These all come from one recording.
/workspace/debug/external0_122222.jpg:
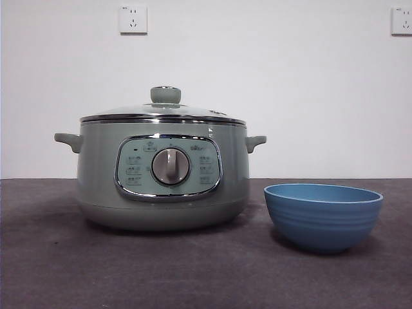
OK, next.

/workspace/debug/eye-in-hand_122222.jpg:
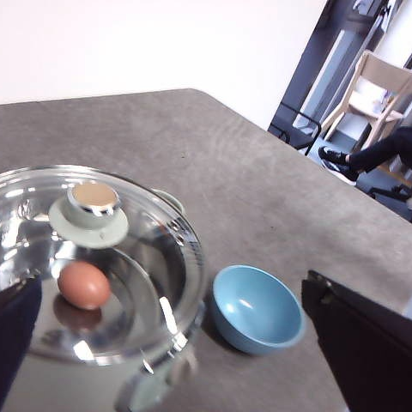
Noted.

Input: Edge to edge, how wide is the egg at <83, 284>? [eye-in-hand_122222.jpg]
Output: 2.3 in
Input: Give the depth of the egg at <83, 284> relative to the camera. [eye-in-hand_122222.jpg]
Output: 15.9 in
